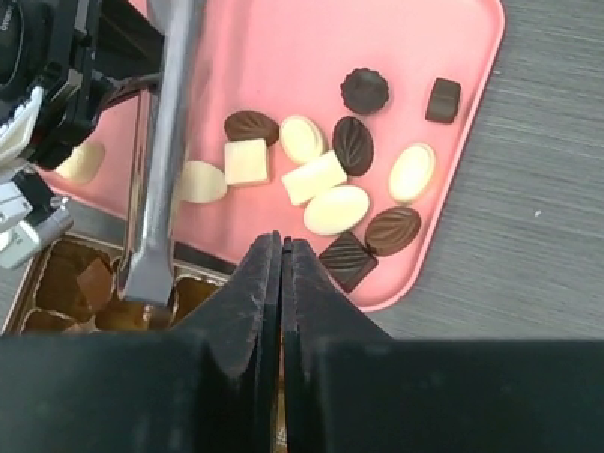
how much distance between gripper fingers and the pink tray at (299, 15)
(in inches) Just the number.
11.3
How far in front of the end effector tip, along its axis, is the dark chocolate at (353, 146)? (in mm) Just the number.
160
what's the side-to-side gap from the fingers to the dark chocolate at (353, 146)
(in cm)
3.8 to the right
